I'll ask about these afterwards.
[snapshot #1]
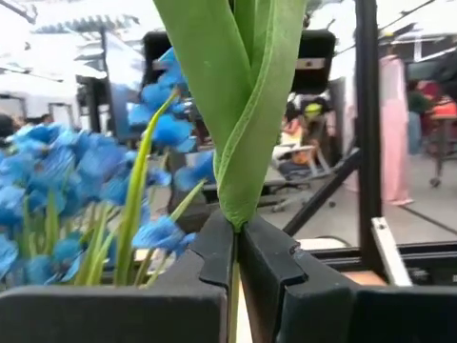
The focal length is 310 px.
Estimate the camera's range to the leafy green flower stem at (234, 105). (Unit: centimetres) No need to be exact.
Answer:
Approximately 9 centimeters.
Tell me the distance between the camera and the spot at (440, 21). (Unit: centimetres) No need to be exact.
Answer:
Approximately 460 centimeters.
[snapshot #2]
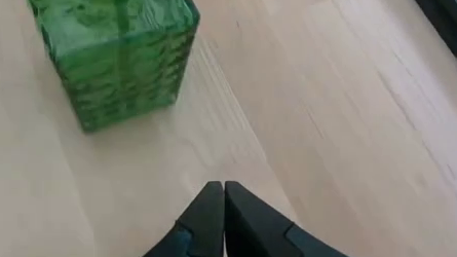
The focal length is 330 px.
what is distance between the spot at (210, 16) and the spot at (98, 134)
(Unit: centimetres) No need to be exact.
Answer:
Approximately 10 centimeters.
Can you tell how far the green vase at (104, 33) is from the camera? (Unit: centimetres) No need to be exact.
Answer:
Approximately 10 centimeters.
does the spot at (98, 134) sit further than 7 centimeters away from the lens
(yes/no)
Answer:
Yes.
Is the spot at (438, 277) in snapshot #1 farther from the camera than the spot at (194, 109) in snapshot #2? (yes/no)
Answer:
Yes.
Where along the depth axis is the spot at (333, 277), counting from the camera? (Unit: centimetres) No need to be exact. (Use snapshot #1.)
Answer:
Approximately 6 centimeters.
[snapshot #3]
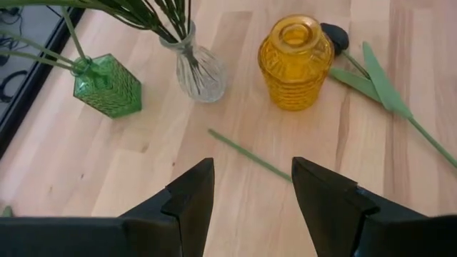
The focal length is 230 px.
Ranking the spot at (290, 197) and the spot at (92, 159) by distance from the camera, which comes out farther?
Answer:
The spot at (92, 159).
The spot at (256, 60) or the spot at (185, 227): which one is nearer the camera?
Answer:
The spot at (185, 227).
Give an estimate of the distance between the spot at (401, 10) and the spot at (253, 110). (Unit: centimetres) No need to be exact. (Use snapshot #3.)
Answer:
Approximately 24 centimeters.
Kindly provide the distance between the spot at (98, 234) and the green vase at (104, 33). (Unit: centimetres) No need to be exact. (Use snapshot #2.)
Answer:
Approximately 9 centimeters.
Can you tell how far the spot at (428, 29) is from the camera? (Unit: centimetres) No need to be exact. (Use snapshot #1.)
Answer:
Approximately 465 centimeters.
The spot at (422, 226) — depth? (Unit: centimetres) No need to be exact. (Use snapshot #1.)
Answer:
Approximately 305 centimeters.
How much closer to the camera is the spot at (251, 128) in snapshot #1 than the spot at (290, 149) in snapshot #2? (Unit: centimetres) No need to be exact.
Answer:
9 centimeters.
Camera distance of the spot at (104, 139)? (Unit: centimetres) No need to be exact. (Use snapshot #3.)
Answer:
Approximately 33 centimeters.
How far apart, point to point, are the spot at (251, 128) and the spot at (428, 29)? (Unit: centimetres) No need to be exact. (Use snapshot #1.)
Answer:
Approximately 577 centimeters.
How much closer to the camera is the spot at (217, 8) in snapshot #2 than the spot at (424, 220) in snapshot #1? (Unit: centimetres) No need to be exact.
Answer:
302 centimeters.
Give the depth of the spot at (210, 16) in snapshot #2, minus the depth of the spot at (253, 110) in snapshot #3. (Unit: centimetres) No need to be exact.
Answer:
-10 centimeters.
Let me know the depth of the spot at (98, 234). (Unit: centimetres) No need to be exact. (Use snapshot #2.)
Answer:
Approximately 14 centimeters.
